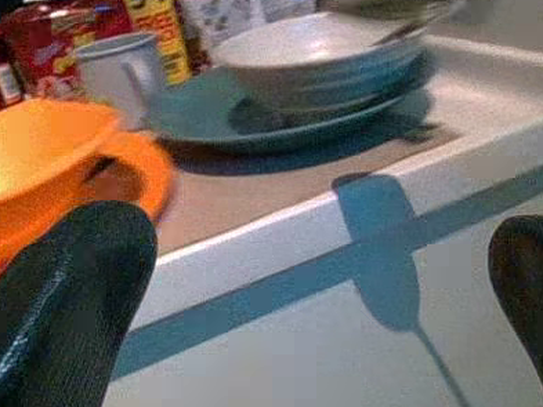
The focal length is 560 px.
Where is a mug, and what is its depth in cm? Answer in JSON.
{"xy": [120, 68], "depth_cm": 48.1}
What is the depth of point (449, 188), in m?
0.345
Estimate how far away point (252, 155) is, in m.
0.388
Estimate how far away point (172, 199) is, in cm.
35.2
